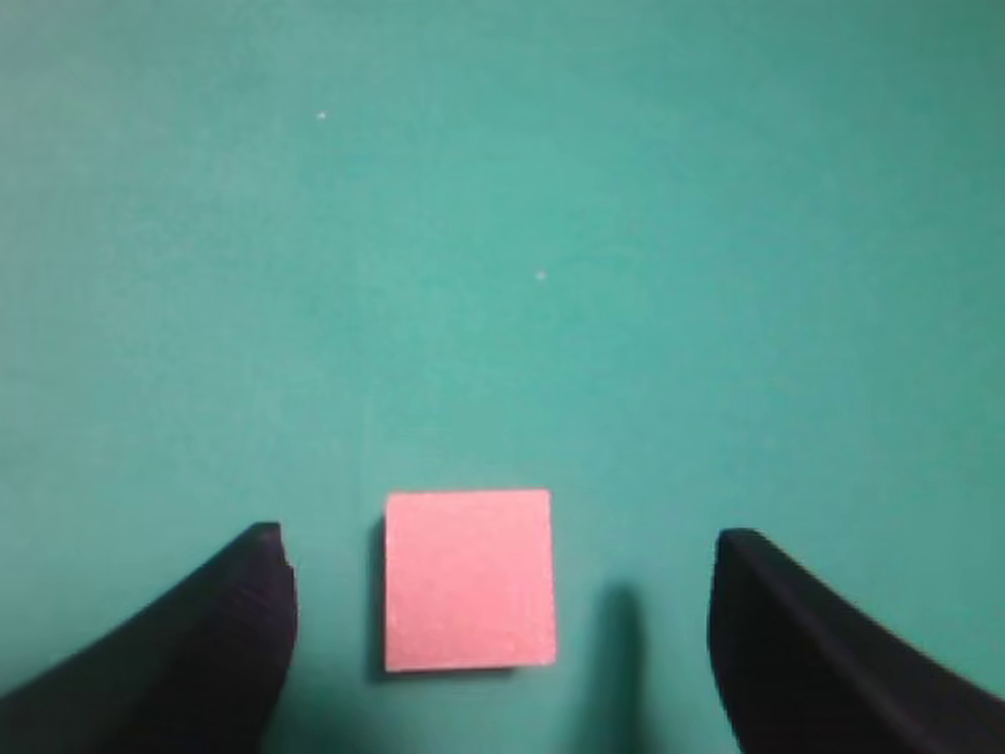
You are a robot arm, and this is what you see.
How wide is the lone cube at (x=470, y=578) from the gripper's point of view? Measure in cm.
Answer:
~3.2 centimetres
